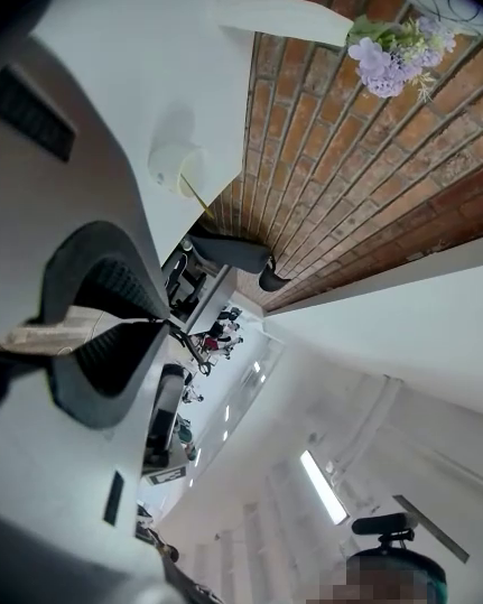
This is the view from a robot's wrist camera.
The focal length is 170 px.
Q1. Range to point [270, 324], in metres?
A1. 3.17

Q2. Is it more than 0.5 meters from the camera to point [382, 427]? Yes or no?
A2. Yes

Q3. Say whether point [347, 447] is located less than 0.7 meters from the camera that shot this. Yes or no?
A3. No

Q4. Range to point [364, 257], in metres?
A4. 0.62

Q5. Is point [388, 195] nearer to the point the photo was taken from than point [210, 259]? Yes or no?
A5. Yes

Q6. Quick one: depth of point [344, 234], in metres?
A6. 0.60

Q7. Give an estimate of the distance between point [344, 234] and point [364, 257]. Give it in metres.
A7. 0.14

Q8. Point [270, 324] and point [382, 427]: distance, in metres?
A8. 2.40

